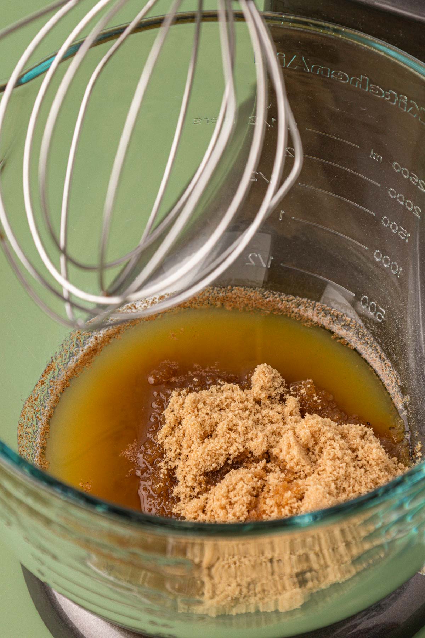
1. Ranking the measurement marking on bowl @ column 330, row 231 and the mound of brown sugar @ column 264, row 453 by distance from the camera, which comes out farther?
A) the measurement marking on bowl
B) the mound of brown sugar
A
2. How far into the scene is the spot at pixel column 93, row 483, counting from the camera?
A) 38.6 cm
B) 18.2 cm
A
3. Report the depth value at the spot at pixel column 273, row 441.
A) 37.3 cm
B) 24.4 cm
A
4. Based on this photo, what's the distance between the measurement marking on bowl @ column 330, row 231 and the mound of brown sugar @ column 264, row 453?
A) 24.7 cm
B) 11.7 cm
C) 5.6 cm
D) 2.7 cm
B
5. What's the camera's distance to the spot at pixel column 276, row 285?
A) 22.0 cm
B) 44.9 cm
B
